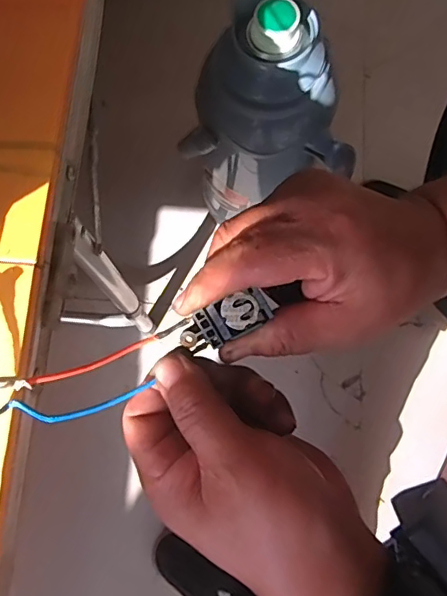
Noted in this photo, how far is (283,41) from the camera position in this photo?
1.396ft

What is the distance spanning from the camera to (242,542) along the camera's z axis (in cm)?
21.5

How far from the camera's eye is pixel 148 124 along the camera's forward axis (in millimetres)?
843

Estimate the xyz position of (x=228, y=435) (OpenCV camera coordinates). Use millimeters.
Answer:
(2, 59, 221)

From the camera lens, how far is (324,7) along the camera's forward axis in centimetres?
94.1

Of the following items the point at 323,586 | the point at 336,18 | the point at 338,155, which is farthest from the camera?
the point at 336,18

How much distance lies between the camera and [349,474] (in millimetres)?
744

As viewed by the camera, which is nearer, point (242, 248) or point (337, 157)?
point (242, 248)

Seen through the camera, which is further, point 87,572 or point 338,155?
point 87,572

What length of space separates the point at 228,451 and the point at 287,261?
8.5 cm

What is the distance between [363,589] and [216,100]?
42.0 centimetres

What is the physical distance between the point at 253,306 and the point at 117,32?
794 mm

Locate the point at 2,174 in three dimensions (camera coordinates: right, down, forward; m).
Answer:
(-0.114, -0.064, 0.251)

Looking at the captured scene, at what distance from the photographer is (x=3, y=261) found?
0.243 metres

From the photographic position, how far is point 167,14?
0.881 m

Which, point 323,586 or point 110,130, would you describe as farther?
point 110,130

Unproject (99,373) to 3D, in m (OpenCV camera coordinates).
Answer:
(-0.194, 0.118, 0.782)

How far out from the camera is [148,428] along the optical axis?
247mm

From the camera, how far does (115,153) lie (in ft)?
2.608

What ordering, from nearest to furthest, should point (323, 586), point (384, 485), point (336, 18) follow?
1. point (323, 586)
2. point (384, 485)
3. point (336, 18)

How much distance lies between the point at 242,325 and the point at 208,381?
0.031 meters

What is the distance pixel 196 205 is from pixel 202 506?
0.649 metres

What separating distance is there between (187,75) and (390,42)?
1.292 feet
